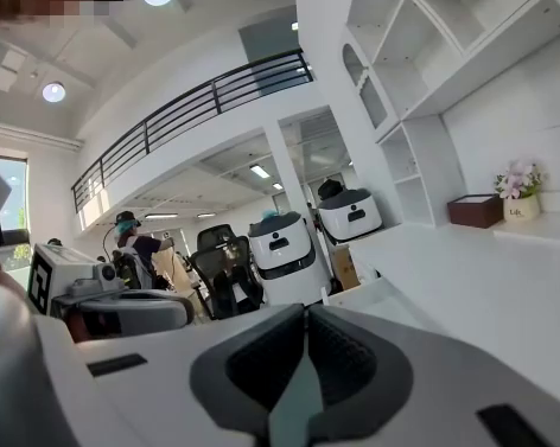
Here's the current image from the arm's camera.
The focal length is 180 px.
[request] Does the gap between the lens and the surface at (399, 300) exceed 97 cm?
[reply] Nope
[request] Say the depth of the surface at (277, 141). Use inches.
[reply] Around 93.0 in.
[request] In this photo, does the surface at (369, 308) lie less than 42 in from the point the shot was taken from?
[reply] Yep
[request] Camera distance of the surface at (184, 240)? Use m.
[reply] The depth is 5.042 m.
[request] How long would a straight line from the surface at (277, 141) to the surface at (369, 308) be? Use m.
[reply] Estimated: 2.354 m.
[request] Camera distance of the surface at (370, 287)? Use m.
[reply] The depth is 0.554 m.
